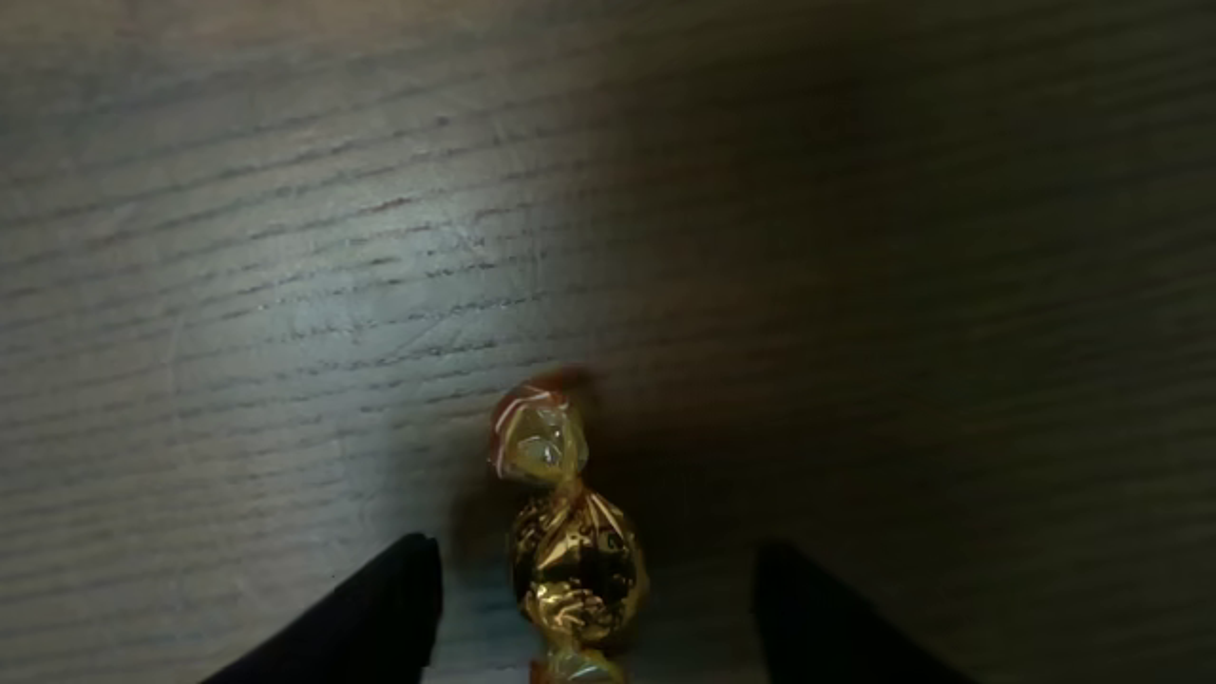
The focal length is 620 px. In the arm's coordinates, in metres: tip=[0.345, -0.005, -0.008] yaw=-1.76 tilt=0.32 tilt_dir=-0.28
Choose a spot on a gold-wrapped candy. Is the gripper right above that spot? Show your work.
Gold-wrapped candy: pixel (580, 580)
Where the gripper would land: (606, 538)
Gap right in the picture ≈ -0.004 m
Gap up in the picture ≈ -0.003 m
Picture right, in the arm's axes = (cos(yaw), sin(yaw)) = (cos(-1.76), sin(-1.76)) = (-0.188, -0.982)
Picture up, in the arm's axes = (-sin(yaw), cos(yaw)) = (0.982, -0.188)
Move = gap right * picture right + gap up * picture up = -0.004 * (-0.188, -0.982) + (-0.003) * (0.982, -0.188) = (-0.002, 0.004) m
Target = tip + move = (0.345, -0.005) + (-0.002, 0.004) = (0.343, -0.001) m
Length of the move = sqrt((-0.002)^2 + 0.004^2) = 0.004 m
Lined up (within 0.02 m)? 0.004 < 0.02, so yes
